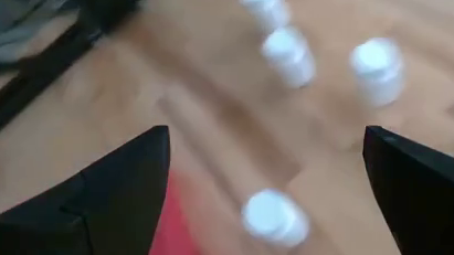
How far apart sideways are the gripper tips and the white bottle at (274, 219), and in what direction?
1.9 cm to the right.
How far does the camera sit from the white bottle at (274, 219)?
30.0 cm.
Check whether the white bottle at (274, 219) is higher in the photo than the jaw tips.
No.
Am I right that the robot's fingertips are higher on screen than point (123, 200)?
Yes.
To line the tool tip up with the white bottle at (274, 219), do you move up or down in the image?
Down.
